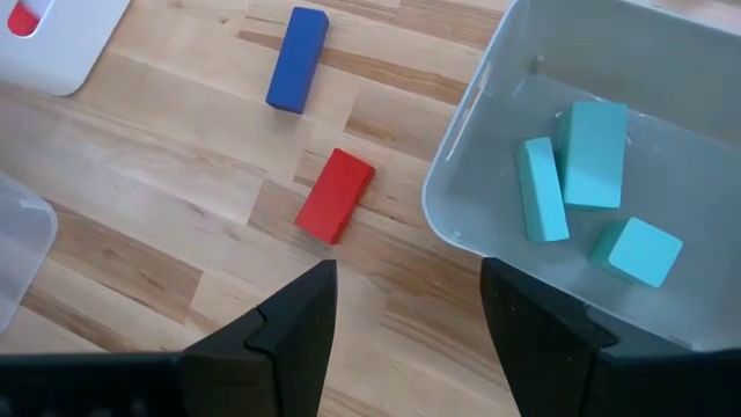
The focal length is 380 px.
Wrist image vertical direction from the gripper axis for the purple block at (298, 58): Up
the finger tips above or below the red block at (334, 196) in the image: Below
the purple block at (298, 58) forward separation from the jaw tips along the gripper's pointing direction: 19.9 centimetres
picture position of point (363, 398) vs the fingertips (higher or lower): Lower
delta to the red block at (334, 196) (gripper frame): Left 4.1 centimetres, then down 2.6 centimetres, then forward 14.8 centimetres
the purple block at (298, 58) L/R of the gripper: Left
